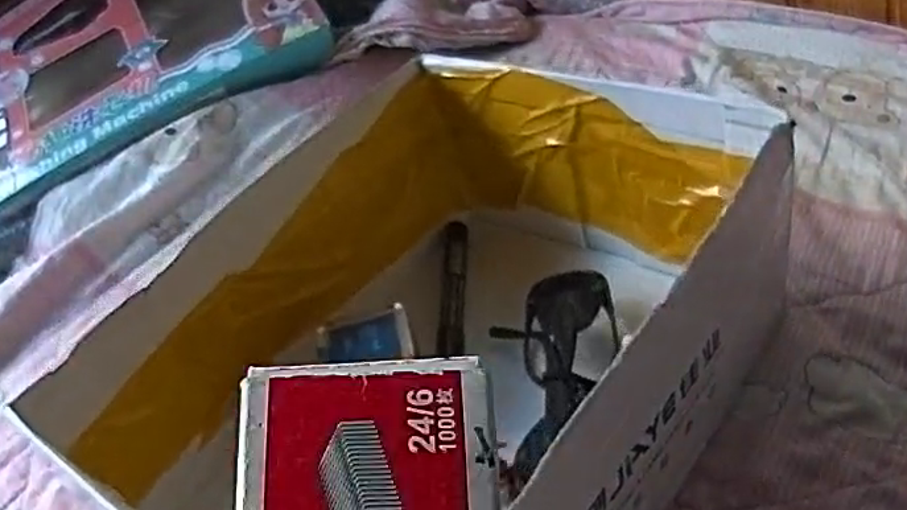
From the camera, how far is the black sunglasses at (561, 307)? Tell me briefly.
Looks like 413 millimeters.
